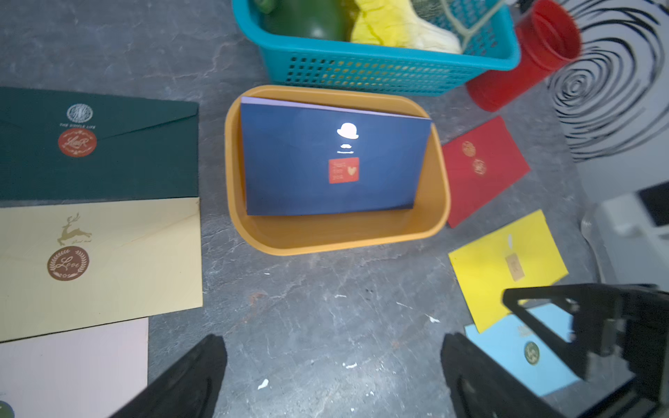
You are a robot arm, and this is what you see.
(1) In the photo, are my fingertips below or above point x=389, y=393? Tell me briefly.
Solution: In the photo, the fingertips are above point x=389, y=393.
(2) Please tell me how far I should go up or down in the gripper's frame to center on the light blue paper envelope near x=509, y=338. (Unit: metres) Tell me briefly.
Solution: The gripper should go 0.225 m down.
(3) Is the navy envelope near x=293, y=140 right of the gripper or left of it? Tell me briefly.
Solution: The navy envelope near x=293, y=140 lies to the gripper's left.
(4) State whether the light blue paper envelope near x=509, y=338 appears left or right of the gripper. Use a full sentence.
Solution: The light blue paper envelope near x=509, y=338 is positioned to the gripper's right.
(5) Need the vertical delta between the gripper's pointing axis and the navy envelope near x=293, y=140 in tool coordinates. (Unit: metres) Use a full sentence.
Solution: For the arm to point straight at the navy envelope near x=293, y=140, its up/down shift in the gripper's own frame is 0.038 m up.
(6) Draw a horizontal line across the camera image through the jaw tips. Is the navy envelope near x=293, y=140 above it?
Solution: Yes.
